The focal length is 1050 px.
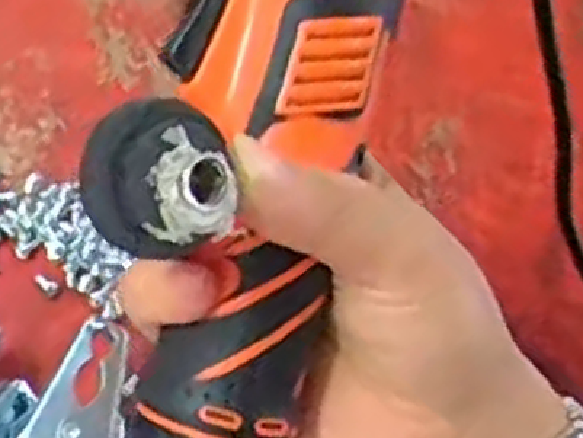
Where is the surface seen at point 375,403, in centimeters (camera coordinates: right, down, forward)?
(2.1, 4.7, 27.7)

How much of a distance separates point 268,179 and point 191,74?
0.05 metres

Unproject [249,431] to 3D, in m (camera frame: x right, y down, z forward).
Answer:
(-0.010, 0.050, 0.252)

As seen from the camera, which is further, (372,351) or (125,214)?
(372,351)

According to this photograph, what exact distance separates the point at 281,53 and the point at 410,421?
9.9 cm

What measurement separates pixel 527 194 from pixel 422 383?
312 mm

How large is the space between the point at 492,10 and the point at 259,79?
1.194 ft

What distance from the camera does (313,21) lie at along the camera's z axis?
0.25m

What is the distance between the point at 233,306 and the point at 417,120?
1.121 feet

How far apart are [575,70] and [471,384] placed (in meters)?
0.38

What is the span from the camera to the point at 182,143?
0.682 ft

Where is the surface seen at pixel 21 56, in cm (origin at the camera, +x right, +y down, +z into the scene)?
(-14.1, -8.5, 53.5)

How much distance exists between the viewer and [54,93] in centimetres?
52.4

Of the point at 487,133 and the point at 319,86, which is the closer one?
the point at 319,86

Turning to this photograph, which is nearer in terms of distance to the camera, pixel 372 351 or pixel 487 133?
pixel 372 351

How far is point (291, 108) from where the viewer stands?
0.25 meters

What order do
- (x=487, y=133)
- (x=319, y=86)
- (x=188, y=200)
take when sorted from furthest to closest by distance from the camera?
(x=487, y=133), (x=319, y=86), (x=188, y=200)

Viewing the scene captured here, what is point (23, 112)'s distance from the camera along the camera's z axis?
1.702ft

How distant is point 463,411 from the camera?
0.893 ft

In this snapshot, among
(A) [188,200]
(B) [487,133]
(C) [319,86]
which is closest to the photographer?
(A) [188,200]

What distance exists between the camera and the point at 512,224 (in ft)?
1.82

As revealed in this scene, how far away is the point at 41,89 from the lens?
1.723 feet

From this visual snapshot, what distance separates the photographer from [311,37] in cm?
24.9
